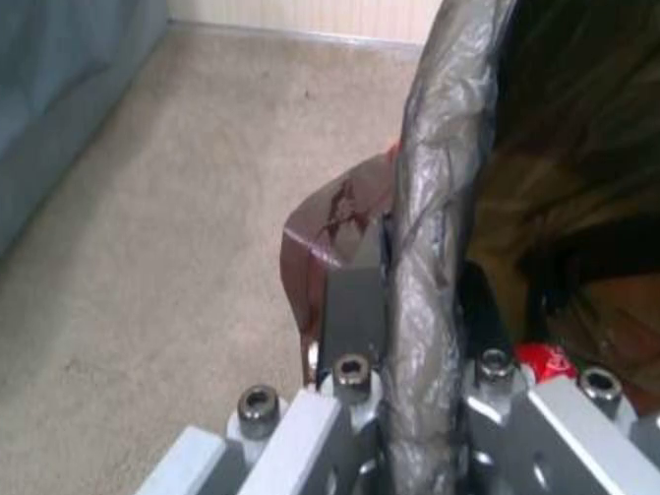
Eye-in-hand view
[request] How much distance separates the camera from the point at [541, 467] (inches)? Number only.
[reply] 3.4
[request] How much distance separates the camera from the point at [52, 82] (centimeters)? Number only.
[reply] 55.8
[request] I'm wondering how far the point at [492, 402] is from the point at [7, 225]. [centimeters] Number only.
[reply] 65.1
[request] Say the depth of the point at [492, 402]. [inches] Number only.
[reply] 3.7
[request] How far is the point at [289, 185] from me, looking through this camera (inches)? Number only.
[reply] 27.3
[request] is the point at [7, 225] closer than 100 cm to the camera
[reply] Yep
